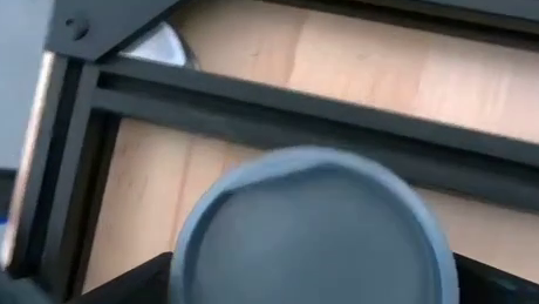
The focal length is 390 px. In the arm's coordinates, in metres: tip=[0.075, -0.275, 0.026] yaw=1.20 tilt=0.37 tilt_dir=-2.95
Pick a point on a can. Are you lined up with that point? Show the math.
Can: pixel (314, 272)
Going straight down, the gripper lands at: (316, 266)
Offset right in the image ~ 0.001 m
Offset up in the image ~ 0.000 m
Image right, in the arm's axes = (cos(yaw), sin(yaw)) = (cos(1.20), sin(1.20)) = (0.362, 0.932)
Image up, in the arm's axes = (-sin(yaw), cos(yaw)) = (-0.932, 0.362)
Move = offset right * image right + offset up * image up = 0.001 * (0.362, 0.932) + 0.000 * (-0.932, 0.362) = (0.000, 0.001) m
New position = tip + move = (0.075, -0.275) + (0.000, 0.001) = (0.075, -0.274) m
Distance to move = sqrt(0.000**2 + 0.001**2) = 0.001 m
Lined up (within 0.02 m)? 0.001 < 0.02, so yes
